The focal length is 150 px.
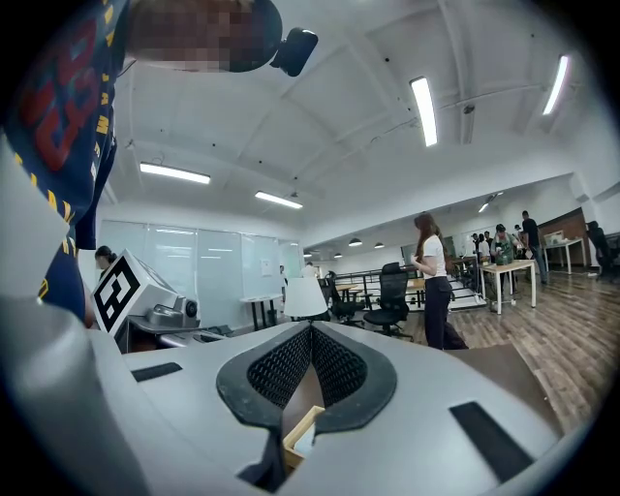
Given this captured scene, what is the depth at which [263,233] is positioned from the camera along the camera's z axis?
4.059 m

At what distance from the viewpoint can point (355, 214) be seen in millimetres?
3851

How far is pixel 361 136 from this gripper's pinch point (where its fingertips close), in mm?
3485

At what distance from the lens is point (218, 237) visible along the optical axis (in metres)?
3.122

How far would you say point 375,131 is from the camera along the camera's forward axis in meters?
2.285

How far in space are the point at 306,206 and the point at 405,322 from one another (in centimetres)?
440.0

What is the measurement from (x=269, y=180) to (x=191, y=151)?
191.0cm

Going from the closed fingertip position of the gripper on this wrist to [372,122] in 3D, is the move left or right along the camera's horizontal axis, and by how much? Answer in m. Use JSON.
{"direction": "right", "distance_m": 1.159}

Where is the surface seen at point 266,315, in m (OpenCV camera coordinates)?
(-1.048, 1.586, 3.293)

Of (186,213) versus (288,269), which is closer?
(186,213)

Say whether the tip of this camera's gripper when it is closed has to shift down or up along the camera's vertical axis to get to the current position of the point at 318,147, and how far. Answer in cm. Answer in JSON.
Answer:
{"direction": "up", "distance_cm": 223.9}

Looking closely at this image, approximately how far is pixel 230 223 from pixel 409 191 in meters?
4.445

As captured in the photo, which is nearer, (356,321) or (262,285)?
(356,321)

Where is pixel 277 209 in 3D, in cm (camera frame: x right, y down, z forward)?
(-106.3, -130.5, 460.0)

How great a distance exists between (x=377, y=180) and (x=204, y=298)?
16.328ft

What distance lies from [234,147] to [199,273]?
2.704m

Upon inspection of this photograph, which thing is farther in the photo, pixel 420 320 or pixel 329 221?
pixel 329 221

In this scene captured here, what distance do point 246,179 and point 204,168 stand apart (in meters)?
1.022

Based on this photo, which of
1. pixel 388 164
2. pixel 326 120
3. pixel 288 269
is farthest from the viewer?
pixel 288 269

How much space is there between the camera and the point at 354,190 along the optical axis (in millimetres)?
3944

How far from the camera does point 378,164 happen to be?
315.8cm

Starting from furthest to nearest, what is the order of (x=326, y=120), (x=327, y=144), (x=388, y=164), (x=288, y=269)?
(x=288, y=269)
(x=388, y=164)
(x=327, y=144)
(x=326, y=120)

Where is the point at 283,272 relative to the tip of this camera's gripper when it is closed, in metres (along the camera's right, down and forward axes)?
(-0.781, 0.619, 4.112)

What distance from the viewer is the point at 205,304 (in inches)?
101.73

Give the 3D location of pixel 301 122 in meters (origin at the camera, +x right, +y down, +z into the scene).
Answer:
(-0.151, -2.278, 2.128)

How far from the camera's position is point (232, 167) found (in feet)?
9.092

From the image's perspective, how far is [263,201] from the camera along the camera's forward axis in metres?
4.280
